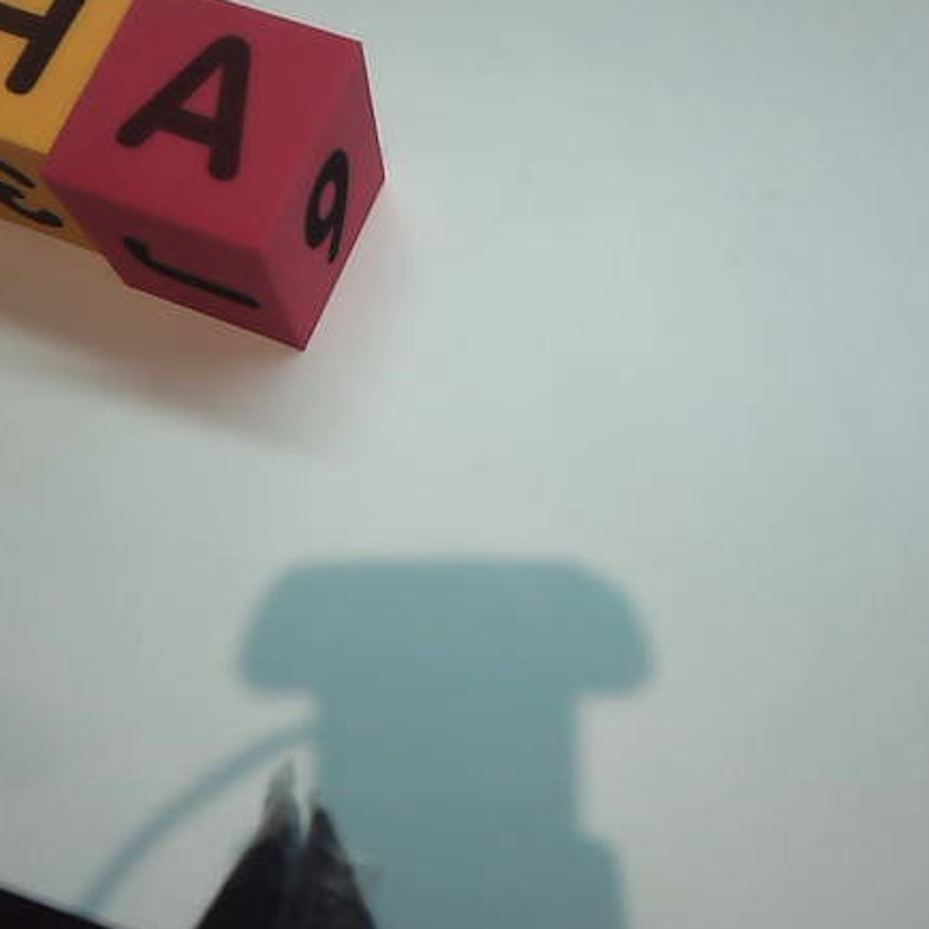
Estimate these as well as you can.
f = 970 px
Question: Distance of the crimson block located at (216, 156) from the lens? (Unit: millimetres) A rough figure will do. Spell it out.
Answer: one hundred ninety-two millimetres

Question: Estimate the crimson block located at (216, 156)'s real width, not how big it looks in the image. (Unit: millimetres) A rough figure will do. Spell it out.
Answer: seventy millimetres

